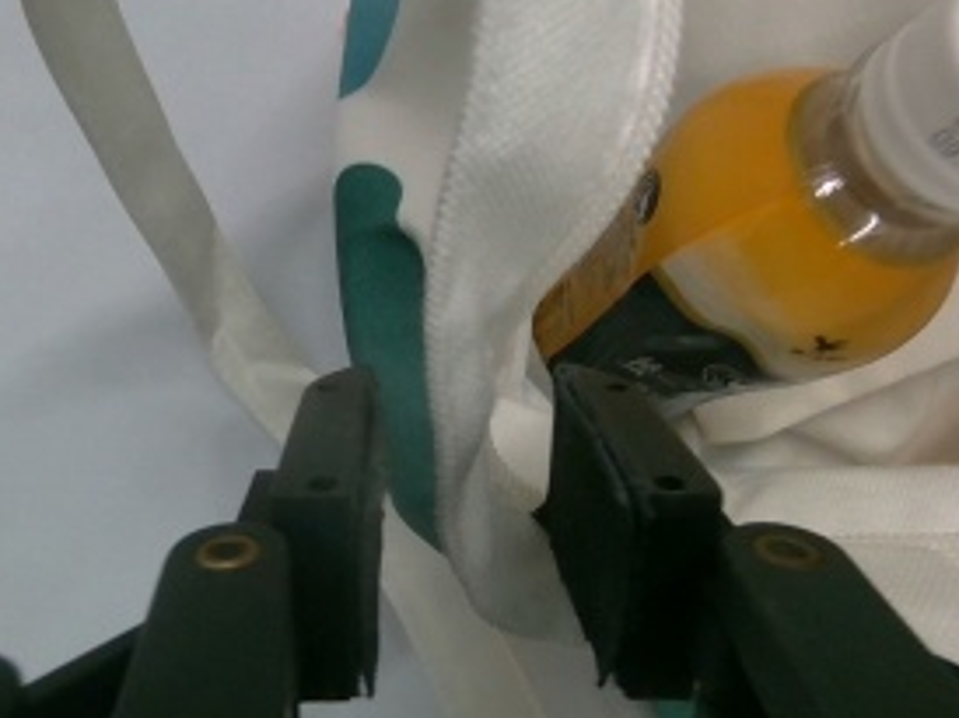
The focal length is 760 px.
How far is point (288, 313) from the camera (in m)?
0.24
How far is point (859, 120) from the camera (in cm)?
11.4
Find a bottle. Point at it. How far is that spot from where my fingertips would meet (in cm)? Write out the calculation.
Where the fingertips would meet: pixel (461, 425), depth ~ 11.2 cm
Bottle: pixel (771, 267), depth ~ 12.8 cm
Forward = object depth - fingertip depth = 12.8 - 11.2 = 1.6 cm
Right of the fingertips ~ 5.4 cm
Down from the fingertips ~ -2.6 cm
Straight-line distance = sqrt(forward**2 + right**2 + down**2) = sqrt(1.6**2 + 5.4**2 + (-2.6)**2) = 6.2 cm
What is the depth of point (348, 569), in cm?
7.5
